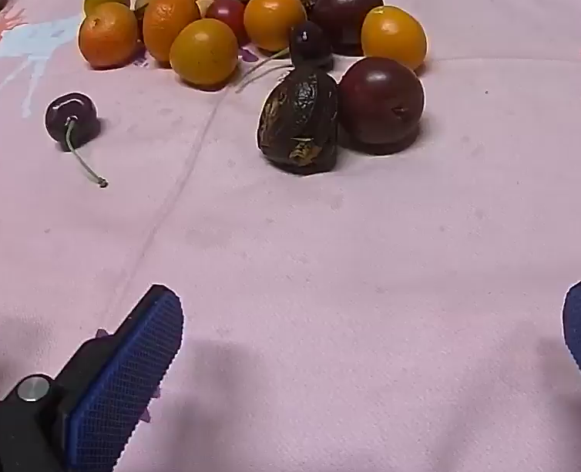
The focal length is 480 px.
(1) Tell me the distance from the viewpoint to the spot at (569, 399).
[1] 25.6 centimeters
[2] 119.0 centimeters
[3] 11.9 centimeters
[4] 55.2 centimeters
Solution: 3
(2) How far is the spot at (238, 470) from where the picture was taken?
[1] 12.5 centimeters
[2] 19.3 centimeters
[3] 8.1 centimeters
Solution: 1
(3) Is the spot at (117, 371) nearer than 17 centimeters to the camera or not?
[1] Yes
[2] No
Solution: 1
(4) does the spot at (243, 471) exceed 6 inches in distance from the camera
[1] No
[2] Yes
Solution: 1
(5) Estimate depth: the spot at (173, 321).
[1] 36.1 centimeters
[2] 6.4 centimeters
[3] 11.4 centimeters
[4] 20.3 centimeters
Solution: 3
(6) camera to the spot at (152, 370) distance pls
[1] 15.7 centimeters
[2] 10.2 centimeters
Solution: 2
